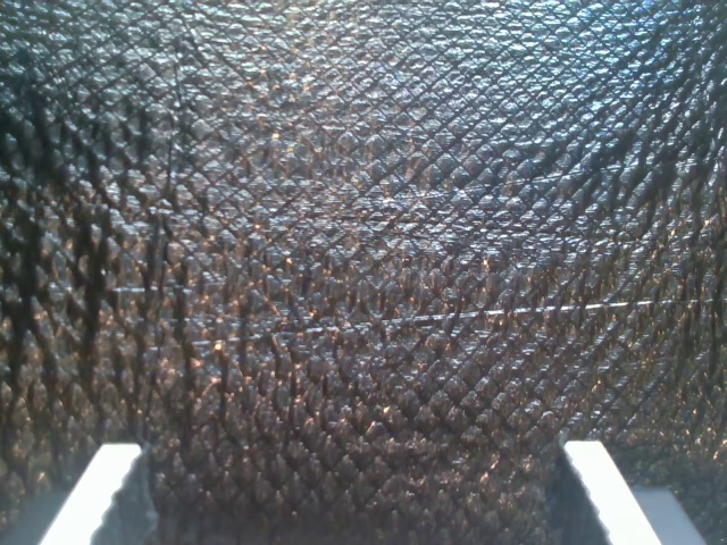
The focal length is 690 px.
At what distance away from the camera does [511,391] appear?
278 millimetres

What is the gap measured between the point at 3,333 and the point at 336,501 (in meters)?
0.14

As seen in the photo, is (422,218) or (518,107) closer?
(422,218)

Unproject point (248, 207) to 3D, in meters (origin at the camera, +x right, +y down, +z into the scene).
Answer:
(-0.048, -0.029, 0.287)

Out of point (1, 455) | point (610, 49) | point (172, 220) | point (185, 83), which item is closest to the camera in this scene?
point (1, 455)

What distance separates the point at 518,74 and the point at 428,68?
0.143 ft

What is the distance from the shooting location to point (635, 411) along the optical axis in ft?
0.93

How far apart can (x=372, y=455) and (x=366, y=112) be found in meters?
0.15

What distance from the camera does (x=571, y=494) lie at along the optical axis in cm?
11.6

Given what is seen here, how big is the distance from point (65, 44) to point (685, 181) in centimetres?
28.8

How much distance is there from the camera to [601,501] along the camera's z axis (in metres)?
0.11

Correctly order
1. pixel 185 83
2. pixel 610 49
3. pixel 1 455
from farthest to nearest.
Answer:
pixel 610 49 → pixel 185 83 → pixel 1 455

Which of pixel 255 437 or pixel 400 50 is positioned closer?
pixel 255 437

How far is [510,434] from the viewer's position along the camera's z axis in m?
0.27

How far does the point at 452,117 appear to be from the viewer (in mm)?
317

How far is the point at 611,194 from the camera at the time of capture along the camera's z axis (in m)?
0.32

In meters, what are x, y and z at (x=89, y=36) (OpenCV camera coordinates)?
(-0.121, -0.106, 0.308)

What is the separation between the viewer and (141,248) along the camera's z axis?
0.28m

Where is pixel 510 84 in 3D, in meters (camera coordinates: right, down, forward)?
(0.069, -0.091, 0.328)

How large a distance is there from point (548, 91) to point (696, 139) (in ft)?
0.25

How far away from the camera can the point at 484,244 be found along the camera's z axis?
0.974 feet

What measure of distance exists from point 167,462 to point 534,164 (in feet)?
0.66

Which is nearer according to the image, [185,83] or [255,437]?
[255,437]
